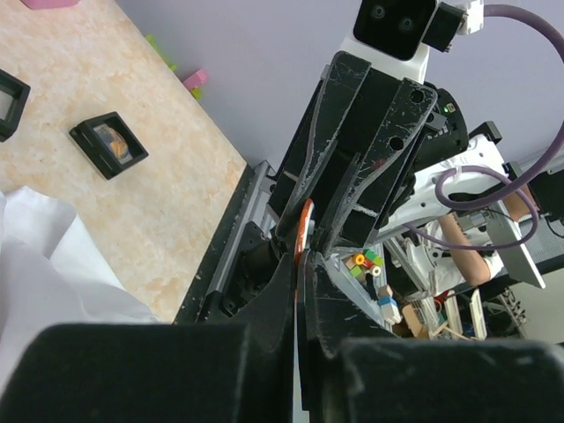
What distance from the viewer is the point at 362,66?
0.21m

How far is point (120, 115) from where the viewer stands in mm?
537

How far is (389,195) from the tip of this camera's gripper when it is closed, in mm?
104

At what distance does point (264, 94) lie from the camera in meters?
0.78

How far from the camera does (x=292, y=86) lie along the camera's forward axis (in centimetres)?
75.9

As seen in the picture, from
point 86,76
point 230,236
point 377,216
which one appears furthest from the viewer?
point 230,236

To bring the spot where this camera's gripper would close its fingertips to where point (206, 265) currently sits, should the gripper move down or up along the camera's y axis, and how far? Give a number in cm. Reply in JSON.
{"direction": "down", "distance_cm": 5.9}

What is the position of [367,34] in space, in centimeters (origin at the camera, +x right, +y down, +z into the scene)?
(5.2, -10.9, 23.1)

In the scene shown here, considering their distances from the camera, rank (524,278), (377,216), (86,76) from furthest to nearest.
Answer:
(524,278) > (86,76) > (377,216)

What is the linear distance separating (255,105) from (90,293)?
530mm

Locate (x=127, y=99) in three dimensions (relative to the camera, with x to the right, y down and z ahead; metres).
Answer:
(-0.224, -0.163, 0.564)

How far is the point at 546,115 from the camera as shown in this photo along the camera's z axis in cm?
71.7

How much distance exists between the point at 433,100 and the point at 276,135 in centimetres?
63.6

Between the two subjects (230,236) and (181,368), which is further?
(230,236)

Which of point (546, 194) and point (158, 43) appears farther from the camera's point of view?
point (546, 194)

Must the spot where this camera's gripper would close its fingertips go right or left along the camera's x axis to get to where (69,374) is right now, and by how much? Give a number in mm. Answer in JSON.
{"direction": "left", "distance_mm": 26}

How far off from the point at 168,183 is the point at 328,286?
489 mm

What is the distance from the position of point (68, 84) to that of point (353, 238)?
1.441 ft

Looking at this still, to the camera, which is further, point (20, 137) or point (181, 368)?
point (20, 137)

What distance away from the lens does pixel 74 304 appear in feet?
0.90

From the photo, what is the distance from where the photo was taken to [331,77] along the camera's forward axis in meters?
0.21

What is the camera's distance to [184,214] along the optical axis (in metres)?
0.56

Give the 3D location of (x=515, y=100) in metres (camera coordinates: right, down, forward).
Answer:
(0.453, -0.217, 0.710)

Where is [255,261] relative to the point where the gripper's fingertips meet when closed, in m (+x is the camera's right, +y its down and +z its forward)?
(-0.049, 0.056, 0.435)

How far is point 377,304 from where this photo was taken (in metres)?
1.05

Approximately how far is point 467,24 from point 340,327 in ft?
0.70

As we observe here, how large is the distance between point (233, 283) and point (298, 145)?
37.5cm
